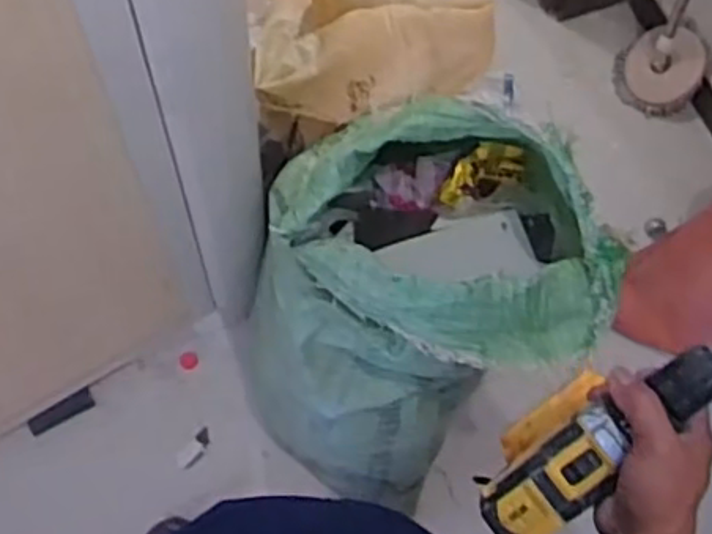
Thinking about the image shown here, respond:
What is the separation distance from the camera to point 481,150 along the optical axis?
116.3 centimetres

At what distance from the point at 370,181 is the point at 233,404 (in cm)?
54.7

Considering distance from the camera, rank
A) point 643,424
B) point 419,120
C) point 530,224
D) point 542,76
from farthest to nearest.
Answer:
1. point 542,76
2. point 530,224
3. point 419,120
4. point 643,424

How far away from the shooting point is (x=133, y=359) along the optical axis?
159.0 cm

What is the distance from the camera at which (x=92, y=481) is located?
5.074 ft

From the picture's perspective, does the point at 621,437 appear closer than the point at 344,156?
Yes

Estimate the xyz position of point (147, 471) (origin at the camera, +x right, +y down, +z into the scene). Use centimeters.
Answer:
(-36.3, 35.6, 154.5)

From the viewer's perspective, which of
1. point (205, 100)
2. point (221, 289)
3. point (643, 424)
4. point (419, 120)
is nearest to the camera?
point (643, 424)

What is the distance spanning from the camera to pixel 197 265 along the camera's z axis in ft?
4.28

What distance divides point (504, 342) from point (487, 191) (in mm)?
231

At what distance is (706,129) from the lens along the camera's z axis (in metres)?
1.78

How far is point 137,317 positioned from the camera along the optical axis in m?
1.34

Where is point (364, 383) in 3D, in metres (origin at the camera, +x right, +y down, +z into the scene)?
(0.012, 0.162, 1.240)

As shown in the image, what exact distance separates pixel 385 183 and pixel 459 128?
0.20 m

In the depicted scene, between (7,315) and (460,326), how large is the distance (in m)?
0.62

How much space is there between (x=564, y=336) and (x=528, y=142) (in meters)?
0.24

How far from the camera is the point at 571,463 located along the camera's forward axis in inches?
24.25

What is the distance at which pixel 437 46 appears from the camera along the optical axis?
3.721 feet

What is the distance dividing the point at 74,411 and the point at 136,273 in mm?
446

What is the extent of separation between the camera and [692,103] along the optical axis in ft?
5.87

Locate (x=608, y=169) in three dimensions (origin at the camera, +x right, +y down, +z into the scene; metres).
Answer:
(0.537, -0.207, 1.893)

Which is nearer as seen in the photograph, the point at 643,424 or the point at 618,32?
the point at 643,424
